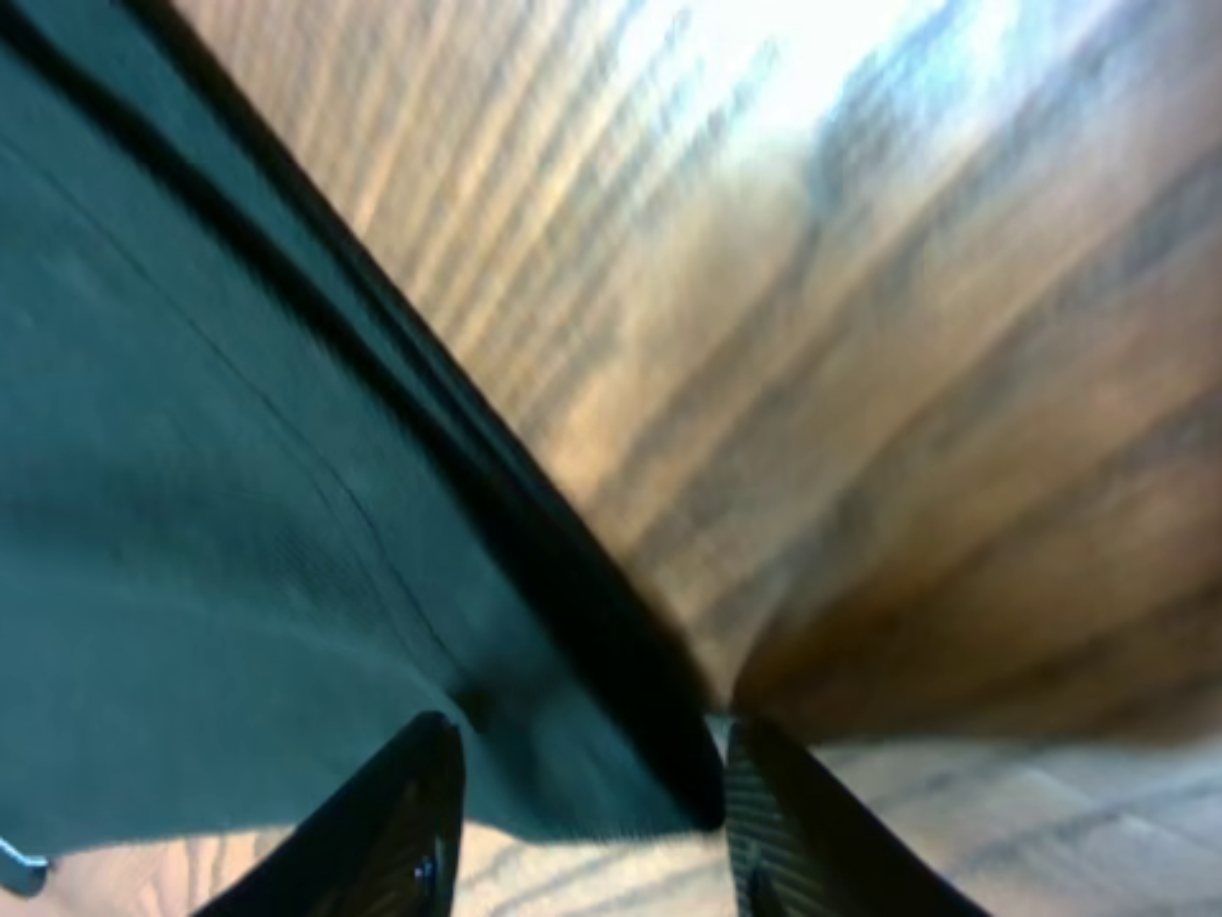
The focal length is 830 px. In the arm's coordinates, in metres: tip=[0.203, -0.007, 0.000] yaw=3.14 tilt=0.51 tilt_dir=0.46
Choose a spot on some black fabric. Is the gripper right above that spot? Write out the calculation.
Black fabric: pixel (182, 536)
Spot straight below the gripper: (625, 695)
Gap right in the image ≈ -0.079 m
Gap up in the image ≈ -0.007 m, after correcting for the viewing angle (in raw pixels, the point is above the landing spot)
Image right, in the arm's axes = (cos(yaw), sin(yaw)) = (cos(3.14), sin(3.14)) = (-1.000, 0.002)
Image up, in the arm's axes = (-sin(yaw), cos(yaw)) = (-0.002, -1.000)
Move = gap right × image right + gap up × image up = -0.079 × (-1.000, 0.002) + (-0.007) × (-0.002, -1.000) = (0.079, 0.007) m
New position = tip + move = (0.203, -0.007) + (0.079, 0.007) = (0.282, 0.000) m
Length of the move = √(0.079² + 0.007²) = 0.079 m
Lined up (within 0.02 m)? 0.079 ≥ 0.02, so no
